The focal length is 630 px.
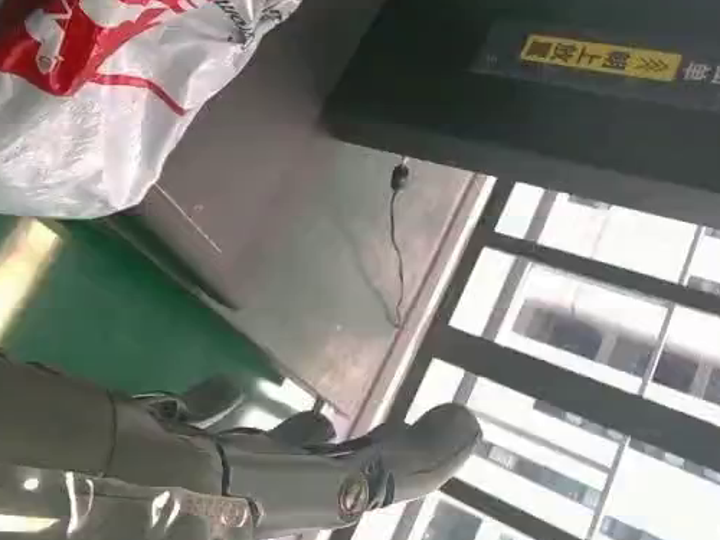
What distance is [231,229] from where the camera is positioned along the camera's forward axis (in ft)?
1.312

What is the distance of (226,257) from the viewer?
0.406m

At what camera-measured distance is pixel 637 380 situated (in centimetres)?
291.8

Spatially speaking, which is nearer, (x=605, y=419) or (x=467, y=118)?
(x=467, y=118)

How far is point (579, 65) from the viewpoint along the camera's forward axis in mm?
398

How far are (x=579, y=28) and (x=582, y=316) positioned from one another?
2896mm

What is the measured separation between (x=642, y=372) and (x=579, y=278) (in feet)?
1.796

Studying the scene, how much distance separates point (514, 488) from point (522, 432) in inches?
10.05

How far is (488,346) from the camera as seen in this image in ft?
10.314

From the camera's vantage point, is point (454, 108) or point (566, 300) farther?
point (566, 300)

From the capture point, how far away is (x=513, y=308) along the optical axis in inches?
126.57

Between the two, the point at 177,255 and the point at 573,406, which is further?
the point at 573,406

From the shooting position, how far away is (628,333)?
303.6 cm

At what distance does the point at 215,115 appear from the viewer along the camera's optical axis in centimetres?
34.6

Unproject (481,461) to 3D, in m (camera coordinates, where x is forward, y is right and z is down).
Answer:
(2.912, 0.552, 0.881)

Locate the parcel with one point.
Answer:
(121,48)

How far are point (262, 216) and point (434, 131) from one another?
128 millimetres

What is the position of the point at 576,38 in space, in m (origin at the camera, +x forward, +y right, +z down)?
(0.408, 0.138, -0.149)
